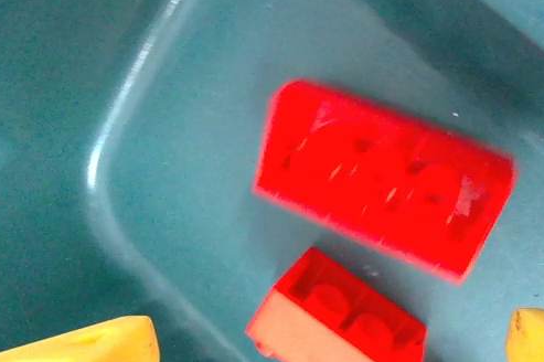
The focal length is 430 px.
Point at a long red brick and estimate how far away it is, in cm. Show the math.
Position in the image: (386, 176)
Edges: (265, 126), (494, 224)
Span in pixels = √((494 - 265)² + (224 - 126)²) = 249 px
True span ≈ 6.4 cm
Distance from the camera = focal length × true span / span in pixels = 430 × 6.4 / 249 = 11.1 cm
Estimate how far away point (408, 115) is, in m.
0.128
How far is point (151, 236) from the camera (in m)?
0.166
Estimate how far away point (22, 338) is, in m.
0.134
